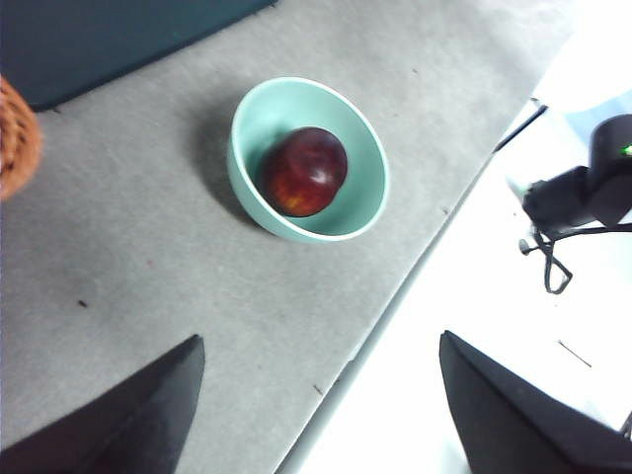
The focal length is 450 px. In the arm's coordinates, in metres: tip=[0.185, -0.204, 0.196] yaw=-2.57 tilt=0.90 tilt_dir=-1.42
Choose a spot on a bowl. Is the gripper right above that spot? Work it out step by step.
Bowl: at (259, 108)
Going straight down, the gripper lands at: (189, 402)
Offset right in the picture ≈ 0.015 m
Offset up in the picture ≈ 0.190 m
Picture right, in the arm's axes = (cos(yaw), sin(yaw)) = (cos(-2.57), sin(-2.57)) = (-0.841, -0.541)
Picture up, in the arm's axes = (-sin(yaw), cos(yaw)) = (0.541, -0.841)
Move = offset right * picture right + offset up * picture up = 0.015 * (-0.841, -0.541) + 0.190 * (0.541, -0.841) = (0.090, -0.168) m
New position = tip + move = (0.185, -0.204) + (0.090, -0.168) = (0.275, -0.372) m
Length of the move = sqrt(0.090^2 + (-0.168)^2) = 0.191 m
Lined up (within 0.02 m)? 0.191 >= 0.02, so no
